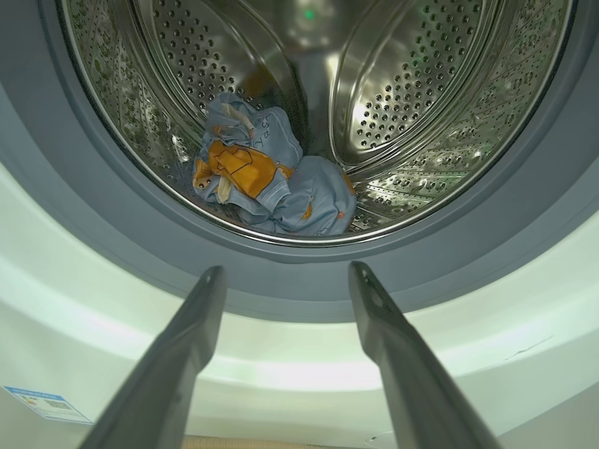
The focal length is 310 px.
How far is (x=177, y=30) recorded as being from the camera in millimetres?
435

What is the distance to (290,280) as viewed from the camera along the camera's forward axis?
0.817ft

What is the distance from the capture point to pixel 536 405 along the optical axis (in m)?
0.298

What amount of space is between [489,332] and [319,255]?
0.476 ft

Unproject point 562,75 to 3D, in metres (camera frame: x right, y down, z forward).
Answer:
(0.149, -0.085, 0.168)

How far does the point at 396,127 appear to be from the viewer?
1.678 ft

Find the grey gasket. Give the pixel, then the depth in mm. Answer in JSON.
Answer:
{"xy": [297, 286], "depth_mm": 245}

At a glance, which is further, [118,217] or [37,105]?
[118,217]

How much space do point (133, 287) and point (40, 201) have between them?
7.6 cm

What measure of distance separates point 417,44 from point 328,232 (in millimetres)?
305

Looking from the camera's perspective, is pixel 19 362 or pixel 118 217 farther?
pixel 19 362

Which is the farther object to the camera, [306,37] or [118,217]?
[306,37]

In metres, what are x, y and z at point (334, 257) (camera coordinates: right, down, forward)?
(0.031, 0.030, 0.276)

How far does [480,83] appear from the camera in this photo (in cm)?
43.0

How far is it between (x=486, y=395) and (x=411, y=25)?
45.6cm

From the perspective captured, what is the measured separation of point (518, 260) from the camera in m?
0.184

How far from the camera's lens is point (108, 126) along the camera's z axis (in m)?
0.205

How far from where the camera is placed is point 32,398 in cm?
33.7
